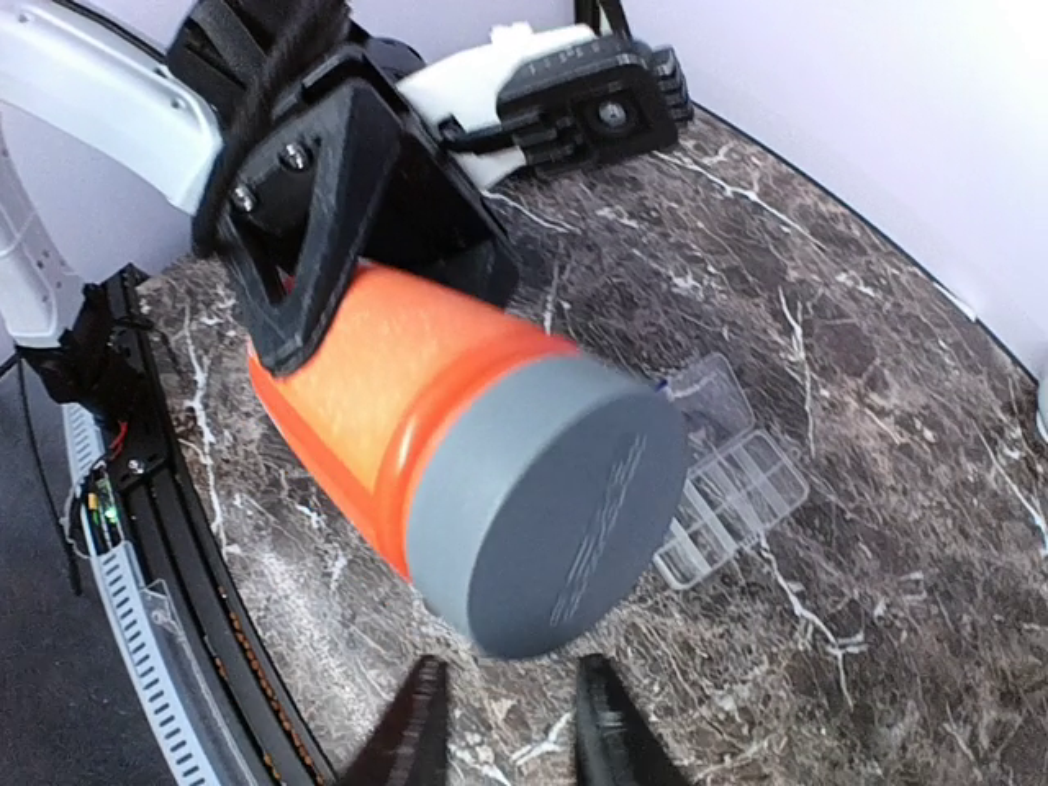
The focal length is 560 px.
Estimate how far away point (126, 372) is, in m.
0.448
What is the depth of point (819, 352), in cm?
44.2
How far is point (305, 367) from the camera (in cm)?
11.1
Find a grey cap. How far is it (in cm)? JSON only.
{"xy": [547, 498], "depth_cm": 7.5}
